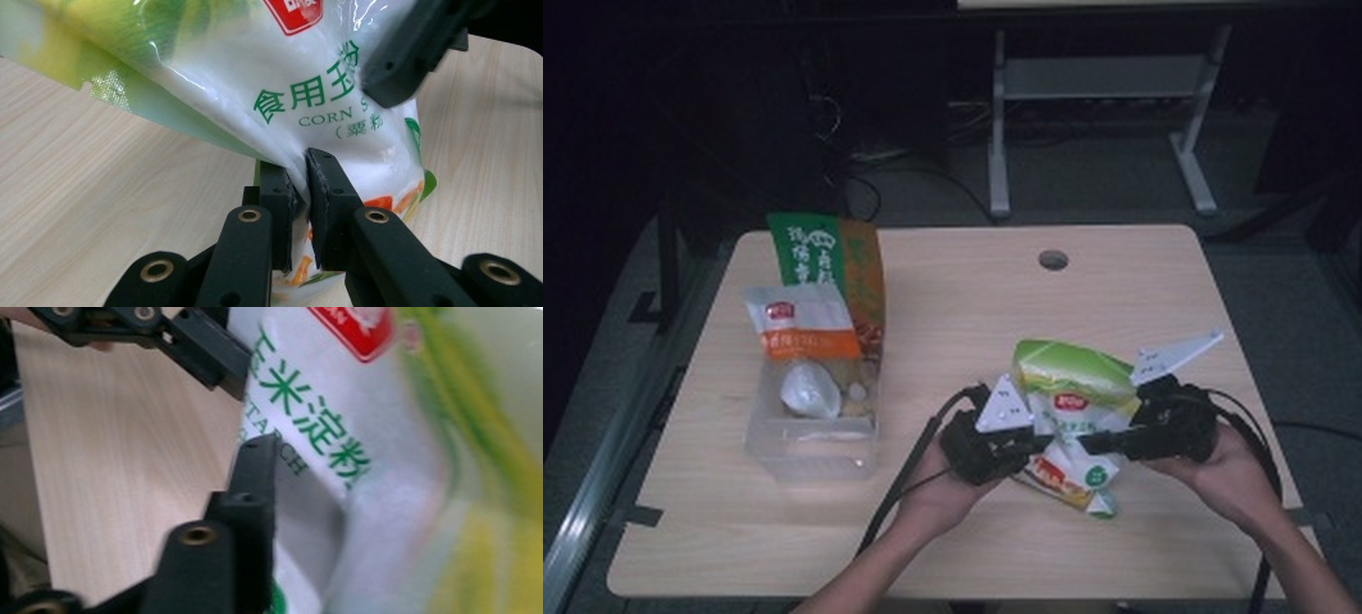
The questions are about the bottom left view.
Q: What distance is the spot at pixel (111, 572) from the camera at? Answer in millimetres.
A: About 217 mm.
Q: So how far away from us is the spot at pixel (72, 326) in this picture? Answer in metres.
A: About 0.125 m.
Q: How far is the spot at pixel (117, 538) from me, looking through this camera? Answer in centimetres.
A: About 22.5 cm.
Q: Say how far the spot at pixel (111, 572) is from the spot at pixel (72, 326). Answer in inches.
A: About 5.3 in.
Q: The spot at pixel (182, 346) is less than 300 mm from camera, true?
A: Yes.
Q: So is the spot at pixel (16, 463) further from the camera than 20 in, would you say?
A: No.
